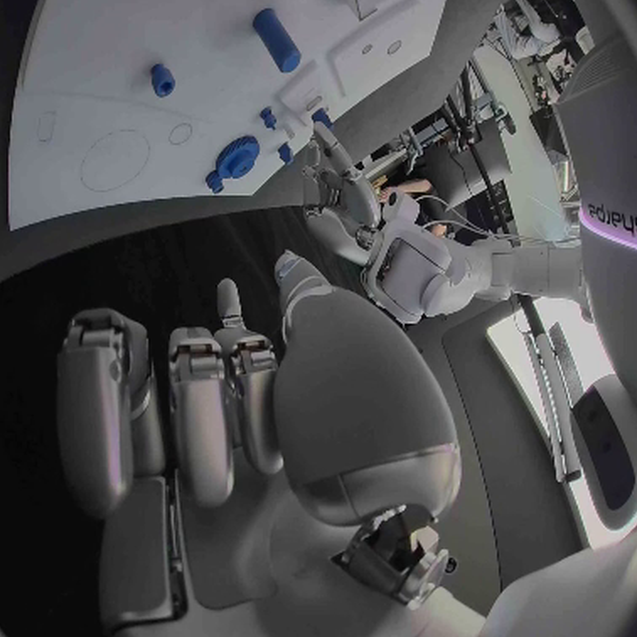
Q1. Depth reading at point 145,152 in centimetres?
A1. 13.8 cm.

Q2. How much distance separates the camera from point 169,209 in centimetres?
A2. 25.3 cm.

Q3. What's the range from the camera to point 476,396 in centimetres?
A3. 152.7 cm.

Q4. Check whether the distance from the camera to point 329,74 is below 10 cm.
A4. No.

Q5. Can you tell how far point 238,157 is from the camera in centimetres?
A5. 23.7 cm.

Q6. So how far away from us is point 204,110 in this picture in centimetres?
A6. 14.0 cm.

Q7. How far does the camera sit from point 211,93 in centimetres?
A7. 12.9 cm.

